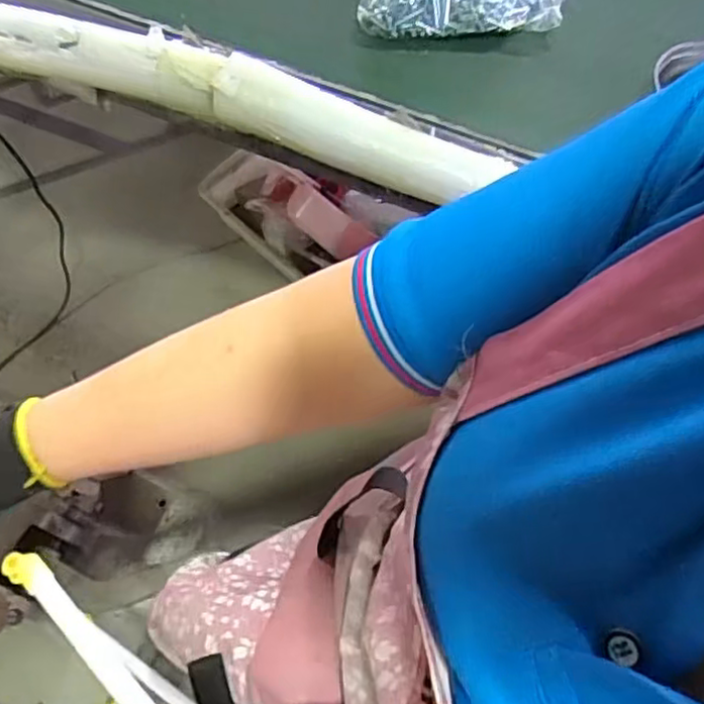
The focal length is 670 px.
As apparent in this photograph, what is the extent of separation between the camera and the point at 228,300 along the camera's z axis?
5.304 ft

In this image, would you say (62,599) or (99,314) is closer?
(62,599)

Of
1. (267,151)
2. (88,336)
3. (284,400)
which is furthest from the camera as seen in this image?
(88,336)

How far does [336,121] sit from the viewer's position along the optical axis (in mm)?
761

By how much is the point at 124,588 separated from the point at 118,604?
28 mm

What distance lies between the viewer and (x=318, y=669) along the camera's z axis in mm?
570

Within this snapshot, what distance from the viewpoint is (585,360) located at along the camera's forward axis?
22.9 cm

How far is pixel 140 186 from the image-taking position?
192.9 cm

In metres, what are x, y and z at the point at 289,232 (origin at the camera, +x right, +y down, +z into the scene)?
(-0.159, -0.303, 1.675)

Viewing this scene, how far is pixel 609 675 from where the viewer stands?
7.76 inches

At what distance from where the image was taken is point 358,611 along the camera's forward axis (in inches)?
19.38

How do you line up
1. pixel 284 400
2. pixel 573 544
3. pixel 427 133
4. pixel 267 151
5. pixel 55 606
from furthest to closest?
pixel 267 151 > pixel 427 133 > pixel 55 606 > pixel 284 400 > pixel 573 544

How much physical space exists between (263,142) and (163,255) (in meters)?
0.972

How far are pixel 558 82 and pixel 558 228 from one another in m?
0.716

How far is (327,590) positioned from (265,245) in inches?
46.48

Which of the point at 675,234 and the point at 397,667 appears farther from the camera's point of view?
the point at 397,667

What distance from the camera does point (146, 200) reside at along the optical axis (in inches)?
76.54

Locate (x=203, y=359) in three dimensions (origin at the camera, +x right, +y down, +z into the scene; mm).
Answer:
(-76, 3, 344)

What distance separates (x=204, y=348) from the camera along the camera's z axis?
1.126ft

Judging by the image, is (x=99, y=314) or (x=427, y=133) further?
(x=99, y=314)

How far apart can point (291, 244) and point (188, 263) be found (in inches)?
10.42

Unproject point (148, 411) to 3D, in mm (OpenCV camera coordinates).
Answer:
(-107, 31, 353)

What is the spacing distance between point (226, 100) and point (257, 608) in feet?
1.833
